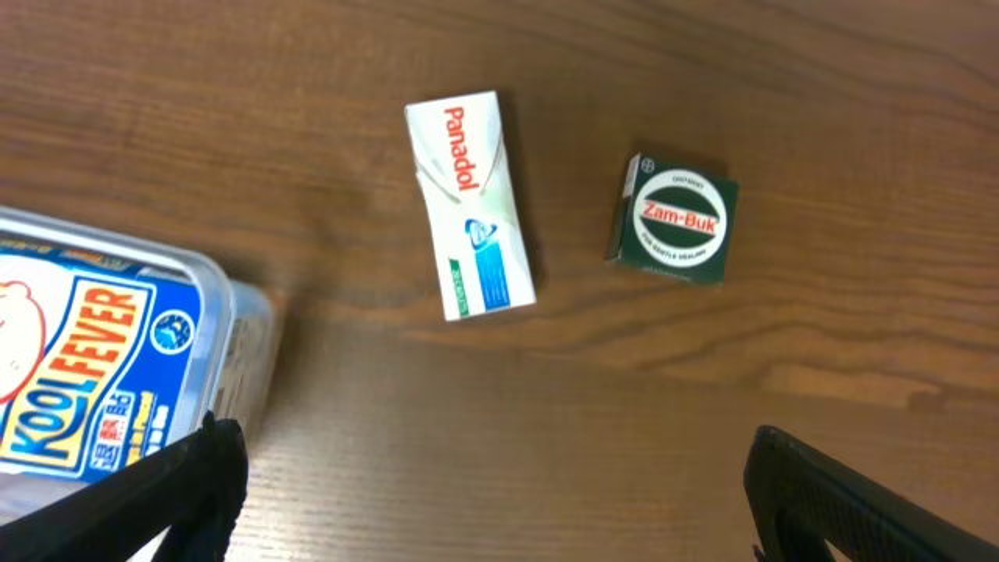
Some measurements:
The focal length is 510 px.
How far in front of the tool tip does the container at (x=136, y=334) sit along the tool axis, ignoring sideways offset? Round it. The container at (x=136, y=334): 5in.
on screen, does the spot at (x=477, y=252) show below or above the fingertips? In the image, the spot at (x=477, y=252) is above the fingertips.
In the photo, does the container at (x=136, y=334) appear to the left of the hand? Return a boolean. True
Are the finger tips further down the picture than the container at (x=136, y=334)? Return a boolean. True.
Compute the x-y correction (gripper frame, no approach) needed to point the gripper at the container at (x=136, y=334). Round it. It's 6in left and 2in down.
